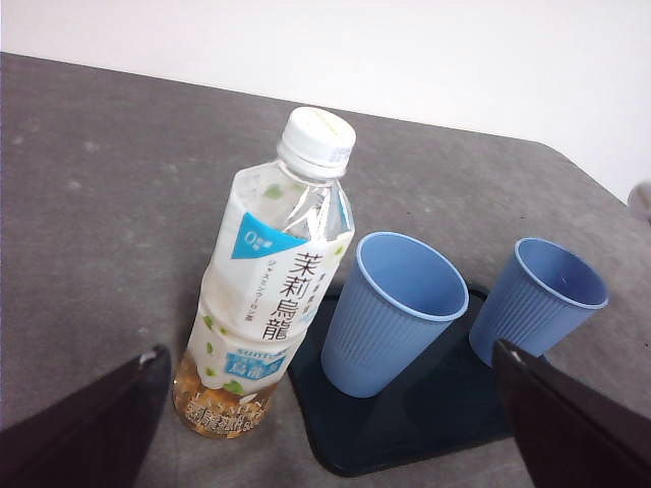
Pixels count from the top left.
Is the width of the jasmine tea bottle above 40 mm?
Yes.
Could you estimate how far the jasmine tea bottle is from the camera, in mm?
Estimated at 222 mm.
